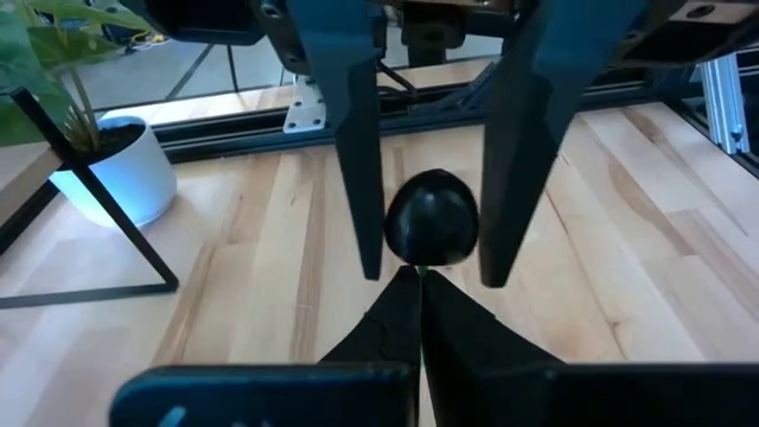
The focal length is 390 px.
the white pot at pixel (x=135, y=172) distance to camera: 0.353m
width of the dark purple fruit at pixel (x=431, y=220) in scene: 0.023m
